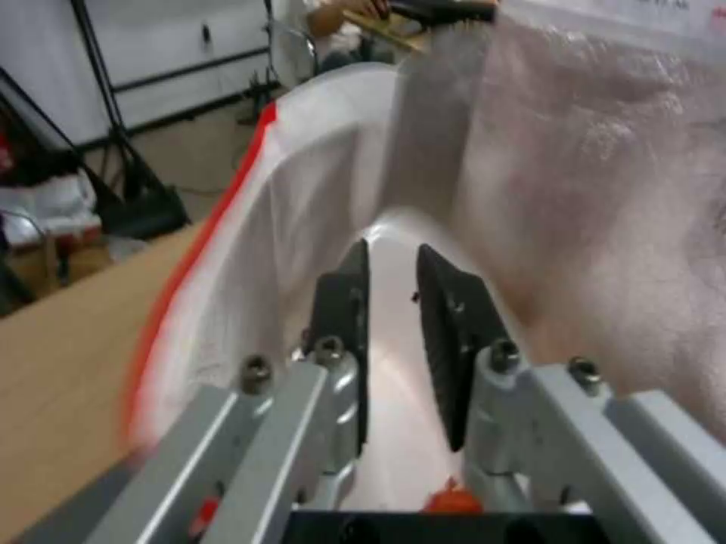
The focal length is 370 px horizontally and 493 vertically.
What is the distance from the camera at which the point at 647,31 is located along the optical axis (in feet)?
0.73

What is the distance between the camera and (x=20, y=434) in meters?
0.38

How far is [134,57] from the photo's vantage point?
2318mm

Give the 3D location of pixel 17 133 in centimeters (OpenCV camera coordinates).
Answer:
(-188.8, -56.8, 196.3)

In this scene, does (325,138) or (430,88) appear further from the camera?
(430,88)

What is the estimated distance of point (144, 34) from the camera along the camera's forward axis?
7.574ft

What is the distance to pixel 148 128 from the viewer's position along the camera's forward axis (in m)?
2.54

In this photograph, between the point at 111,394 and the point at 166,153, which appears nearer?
the point at 111,394

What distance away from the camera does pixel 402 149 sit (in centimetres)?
28.2

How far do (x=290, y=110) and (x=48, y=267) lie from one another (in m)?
1.55

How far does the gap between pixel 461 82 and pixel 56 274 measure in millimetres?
1576

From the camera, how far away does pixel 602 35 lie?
23.7 cm

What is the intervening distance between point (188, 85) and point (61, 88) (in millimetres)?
733

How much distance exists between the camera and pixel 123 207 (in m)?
1.79

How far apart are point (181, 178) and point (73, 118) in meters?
0.74

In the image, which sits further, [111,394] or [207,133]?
[207,133]

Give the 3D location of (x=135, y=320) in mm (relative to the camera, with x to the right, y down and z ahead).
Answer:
(-305, 48, 486)

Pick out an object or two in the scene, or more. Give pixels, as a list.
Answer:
- red scrap [449, 499]
